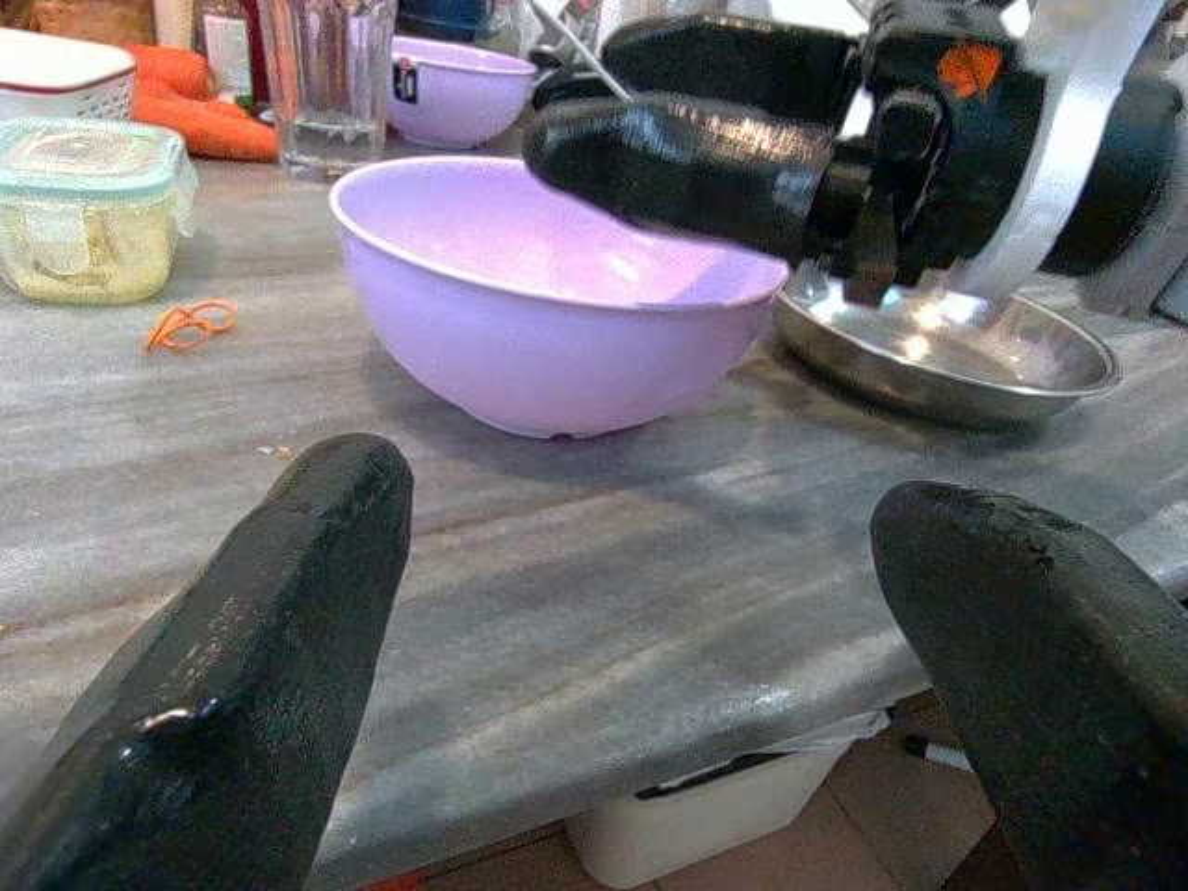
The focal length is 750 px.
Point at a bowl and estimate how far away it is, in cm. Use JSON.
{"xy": [555, 316], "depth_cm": 18.6}
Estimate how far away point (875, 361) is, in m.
0.289
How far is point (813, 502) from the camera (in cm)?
24.2
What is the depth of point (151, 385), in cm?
23.5
